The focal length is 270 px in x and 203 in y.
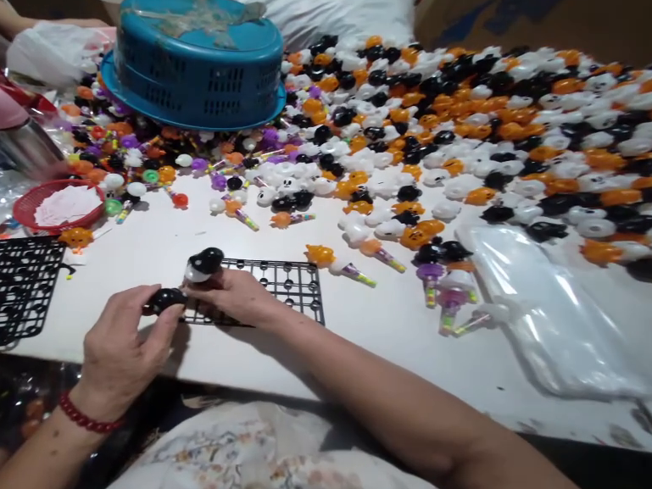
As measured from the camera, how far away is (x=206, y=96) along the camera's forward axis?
401 millimetres

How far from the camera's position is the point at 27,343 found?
253mm

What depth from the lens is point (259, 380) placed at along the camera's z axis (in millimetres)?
330

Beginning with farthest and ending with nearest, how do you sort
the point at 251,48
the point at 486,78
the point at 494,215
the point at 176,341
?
the point at 486,78 > the point at 494,215 > the point at 251,48 > the point at 176,341

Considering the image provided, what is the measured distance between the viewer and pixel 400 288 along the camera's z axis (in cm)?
47.5

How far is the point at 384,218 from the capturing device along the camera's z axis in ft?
1.74

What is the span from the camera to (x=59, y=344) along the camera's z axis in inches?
10.37

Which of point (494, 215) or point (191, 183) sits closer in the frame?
point (191, 183)

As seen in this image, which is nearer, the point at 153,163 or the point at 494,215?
the point at 153,163

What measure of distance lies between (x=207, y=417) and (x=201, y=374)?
65 millimetres

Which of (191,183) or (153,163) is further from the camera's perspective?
(191,183)

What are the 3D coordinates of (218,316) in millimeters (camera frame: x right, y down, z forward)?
(-145, 132, 351)

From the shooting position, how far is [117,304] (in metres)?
0.20

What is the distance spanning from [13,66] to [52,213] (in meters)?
0.47

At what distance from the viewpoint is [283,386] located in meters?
0.34

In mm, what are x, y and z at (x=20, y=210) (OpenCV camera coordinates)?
(-490, -72, 304)

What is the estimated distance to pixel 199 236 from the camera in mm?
414

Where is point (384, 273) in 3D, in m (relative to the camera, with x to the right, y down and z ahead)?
(0.082, 0.057, 0.480)

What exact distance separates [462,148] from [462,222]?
0.28m

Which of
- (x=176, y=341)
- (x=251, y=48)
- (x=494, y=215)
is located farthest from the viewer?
(x=494, y=215)

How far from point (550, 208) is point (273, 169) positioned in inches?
20.46

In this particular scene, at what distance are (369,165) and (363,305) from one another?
0.38 meters

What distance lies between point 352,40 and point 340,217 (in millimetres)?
595
